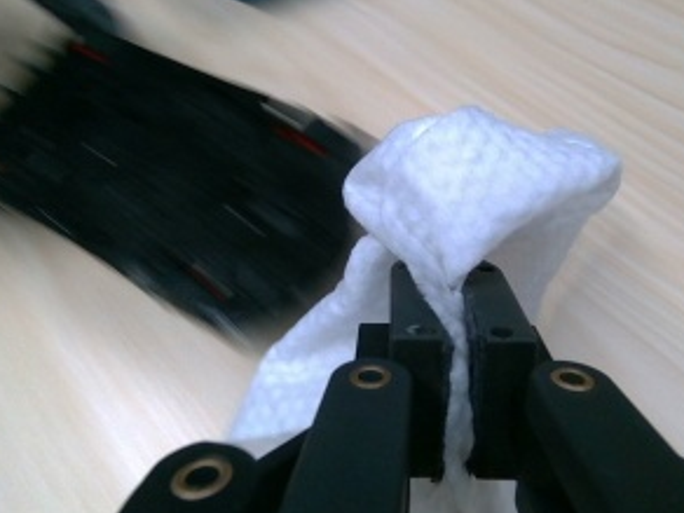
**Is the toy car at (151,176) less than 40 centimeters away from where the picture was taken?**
yes

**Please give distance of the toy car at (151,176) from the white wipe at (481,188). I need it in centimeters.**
About 11.2 centimeters, straight-line.

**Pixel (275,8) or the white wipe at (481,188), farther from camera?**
Pixel (275,8) is the farther one.

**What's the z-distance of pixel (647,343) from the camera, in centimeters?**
13.6 centimeters, roughly.

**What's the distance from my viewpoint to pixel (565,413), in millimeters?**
I'd say 58 millimeters.

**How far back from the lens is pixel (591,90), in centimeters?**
About 18.7 centimeters from the camera.

